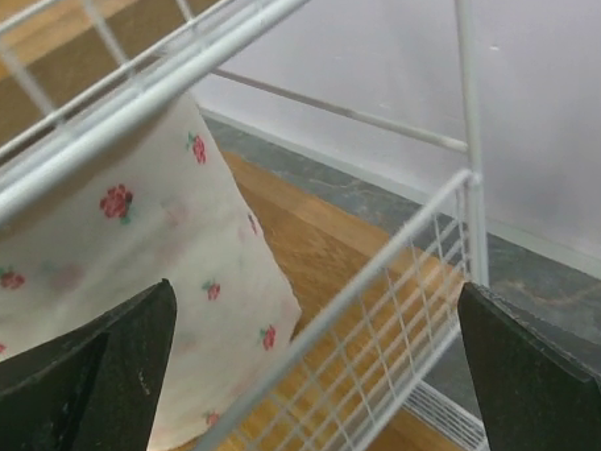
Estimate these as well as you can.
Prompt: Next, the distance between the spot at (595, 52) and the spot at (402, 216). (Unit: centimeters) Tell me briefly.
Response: roughly 27 centimeters

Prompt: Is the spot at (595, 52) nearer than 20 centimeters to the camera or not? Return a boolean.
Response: False

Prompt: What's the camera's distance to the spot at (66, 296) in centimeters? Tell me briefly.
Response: 14 centimeters from the camera.

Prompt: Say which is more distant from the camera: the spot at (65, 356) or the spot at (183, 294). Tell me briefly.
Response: The farther one is the spot at (183, 294).

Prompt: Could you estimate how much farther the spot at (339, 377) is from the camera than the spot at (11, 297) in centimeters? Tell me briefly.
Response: 6 centimeters, approximately.

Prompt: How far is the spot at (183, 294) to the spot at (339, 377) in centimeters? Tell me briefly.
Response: Approximately 7 centimeters.

